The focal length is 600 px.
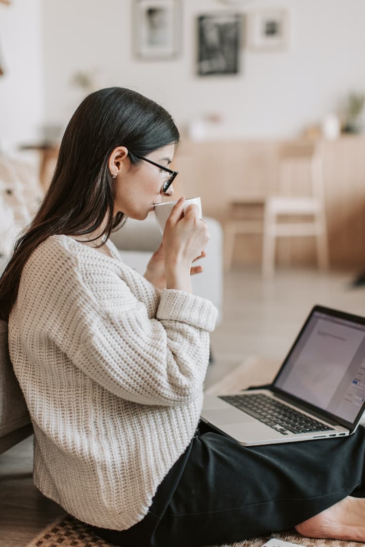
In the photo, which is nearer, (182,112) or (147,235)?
(147,235)

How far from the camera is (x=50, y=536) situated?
110cm

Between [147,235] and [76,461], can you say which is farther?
[147,235]

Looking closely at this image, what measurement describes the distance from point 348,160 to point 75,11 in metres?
2.73

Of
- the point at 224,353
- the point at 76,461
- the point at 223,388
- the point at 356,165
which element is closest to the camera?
the point at 76,461

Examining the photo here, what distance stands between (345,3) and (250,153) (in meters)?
1.38

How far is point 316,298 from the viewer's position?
11.5ft

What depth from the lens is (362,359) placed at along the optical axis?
121 cm

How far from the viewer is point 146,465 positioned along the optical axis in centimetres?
95

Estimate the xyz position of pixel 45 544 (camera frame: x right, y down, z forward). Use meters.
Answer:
(-0.24, 0.48, 1.07)

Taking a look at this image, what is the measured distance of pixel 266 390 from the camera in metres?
1.43

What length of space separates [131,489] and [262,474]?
232mm

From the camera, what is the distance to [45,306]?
2.99 feet

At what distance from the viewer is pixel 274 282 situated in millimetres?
4188

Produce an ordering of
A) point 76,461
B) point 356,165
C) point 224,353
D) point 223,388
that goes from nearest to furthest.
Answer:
point 76,461 → point 223,388 → point 224,353 → point 356,165

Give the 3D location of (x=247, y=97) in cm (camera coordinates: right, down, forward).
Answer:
(55, -149, 508)

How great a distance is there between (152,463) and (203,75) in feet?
15.3

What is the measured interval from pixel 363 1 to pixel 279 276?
90.8 inches

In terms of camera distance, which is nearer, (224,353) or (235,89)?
(224,353)

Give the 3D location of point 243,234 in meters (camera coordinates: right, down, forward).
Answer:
(0.52, -0.34, 5.14)

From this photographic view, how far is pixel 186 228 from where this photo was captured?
101cm

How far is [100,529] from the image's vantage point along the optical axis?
1.05 metres

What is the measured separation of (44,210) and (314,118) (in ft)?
14.3
